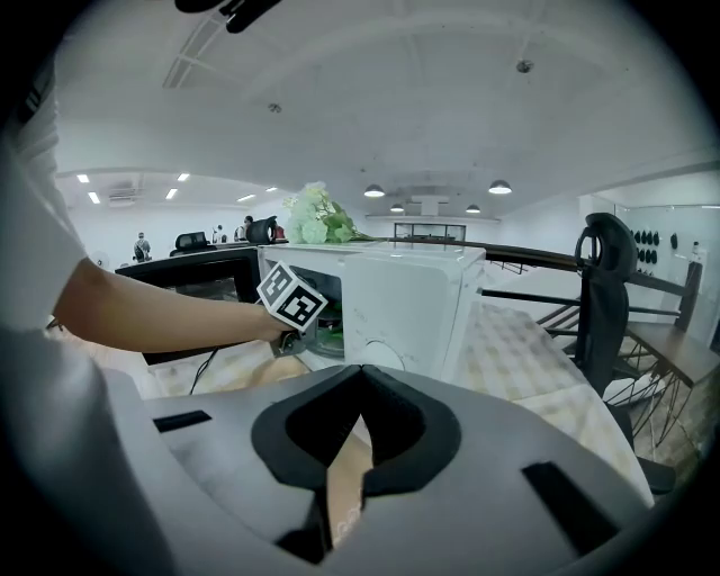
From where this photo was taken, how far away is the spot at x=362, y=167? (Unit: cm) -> 435.7
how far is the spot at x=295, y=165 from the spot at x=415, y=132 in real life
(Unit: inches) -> 109.2
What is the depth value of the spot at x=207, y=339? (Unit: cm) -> 20.0
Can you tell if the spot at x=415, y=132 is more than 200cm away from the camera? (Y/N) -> Y
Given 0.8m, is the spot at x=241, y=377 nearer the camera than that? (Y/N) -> Y
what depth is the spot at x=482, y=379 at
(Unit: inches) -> 12.4
